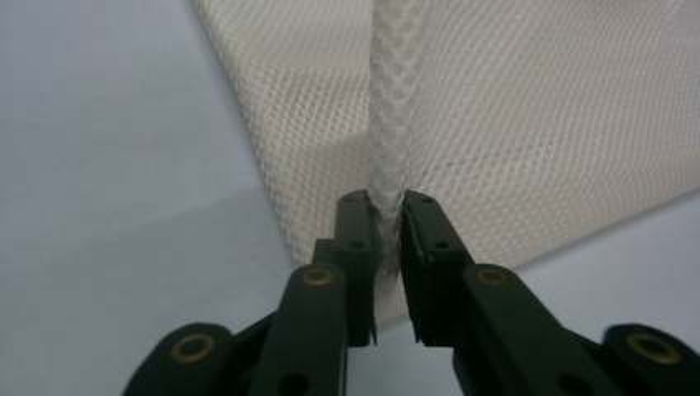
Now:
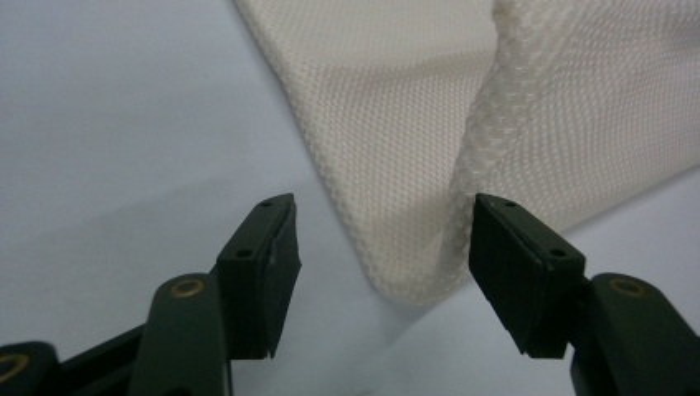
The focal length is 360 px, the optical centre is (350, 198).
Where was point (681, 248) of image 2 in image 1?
out of view
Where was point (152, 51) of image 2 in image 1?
[85, 55]
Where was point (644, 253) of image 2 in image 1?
[675, 297]
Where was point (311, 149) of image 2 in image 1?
[261, 167]
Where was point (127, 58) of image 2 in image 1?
[54, 62]
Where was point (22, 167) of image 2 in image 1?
out of view
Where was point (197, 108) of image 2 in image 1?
[129, 119]
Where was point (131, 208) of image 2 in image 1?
[27, 236]
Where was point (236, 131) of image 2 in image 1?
[173, 145]
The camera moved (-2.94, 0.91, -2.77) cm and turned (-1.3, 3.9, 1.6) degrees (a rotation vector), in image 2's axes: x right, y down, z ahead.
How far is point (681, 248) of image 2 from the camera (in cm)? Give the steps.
Match in image 1: out of view, so can't triangulate
Depth ~ 25.7 cm
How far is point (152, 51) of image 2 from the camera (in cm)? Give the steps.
Match in image 1: (85, 55)
Lens distortion: small
Corrected for the turn = (85, 55) rotated by (1.3, -3.9, -1.6) degrees = (38, 45)
Shift in x = 38 - 152 = -114 px
Pixels from centre = 38 - 350 = -312 px
Depth = (focal length * move right - pixels from centre * move ahead) / shift = (360 * (-2.94) - (-312) * (-2.77)) / (-114) = (-1058.4 - 864.24) / (-114) = -1922.64 / (-114) = 16.9 cm
